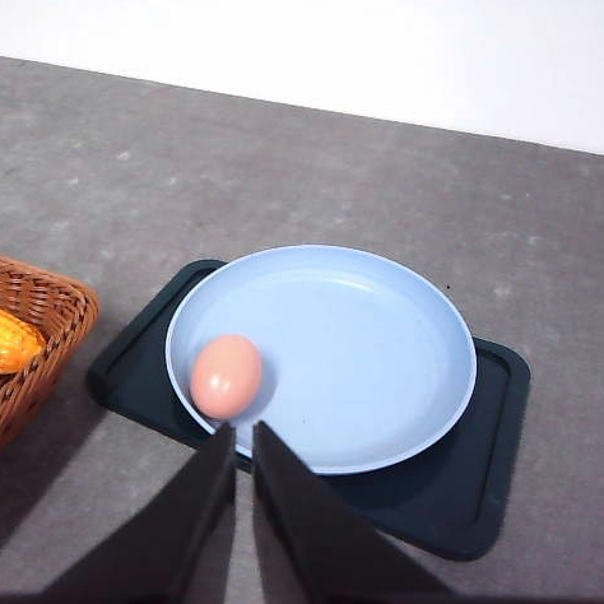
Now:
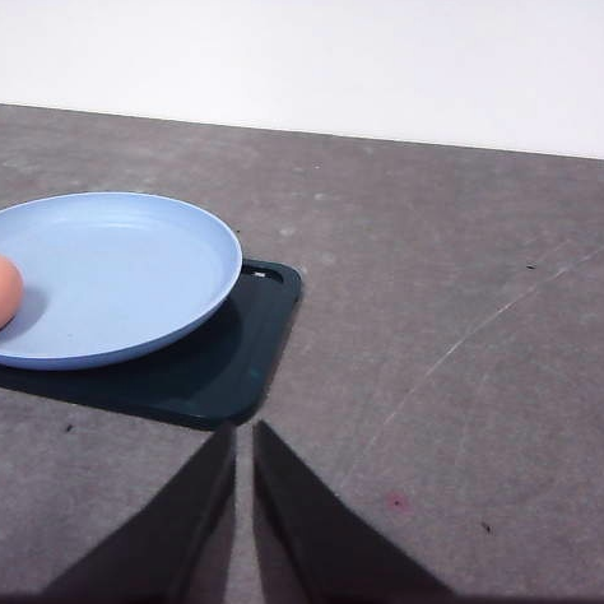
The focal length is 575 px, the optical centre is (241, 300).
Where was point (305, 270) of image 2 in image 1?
[527, 352]
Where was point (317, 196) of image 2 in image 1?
[532, 240]
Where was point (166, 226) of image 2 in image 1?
[381, 288]
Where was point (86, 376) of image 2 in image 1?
[326, 476]
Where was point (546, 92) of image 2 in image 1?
out of view
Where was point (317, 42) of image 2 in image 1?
[541, 45]
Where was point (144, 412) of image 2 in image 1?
[386, 528]
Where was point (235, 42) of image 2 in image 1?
[443, 39]
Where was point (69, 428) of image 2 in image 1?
hidden
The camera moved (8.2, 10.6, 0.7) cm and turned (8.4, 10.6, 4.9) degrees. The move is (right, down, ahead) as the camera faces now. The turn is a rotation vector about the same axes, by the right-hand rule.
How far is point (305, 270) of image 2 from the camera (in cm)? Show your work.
In image 1: (527, 352)
Lens distortion: small
With the camera's turn undone = (527, 352) rotated by (-8.4, -10.6, -4.9) degrees = (415, 413)
Parallax in y = 413 - 270 = 143 px
Pixels from centre = 413 - 300 = 113 px
Depth = (focal length · move down - pixels from centre · move ahead) / parallax = (575 · 10.6 - 113 · 0.7) / 143 = (6095 - 79.1) / 143 = 6015.9 / 143 = 42.1 cm
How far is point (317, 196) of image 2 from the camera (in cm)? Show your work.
In image 1: (532, 240)
Lens distortion: small
With the camera's turn undone = (532, 240) rotated by (-8.4, -10.6, -4.9) degrees = (405, 307)
Parallax in y = 307 - 196 = 111 px
Pixels from centre = 307 - 300 = 7 px
Depth = (focal length · move down - pixels from centre · move ahead) / parallax = (575 · 10.6 - 7 · 0.7) / 111 = (6095 - 4.9) / 111 = 6090.1 / 111 = 54.9 cm
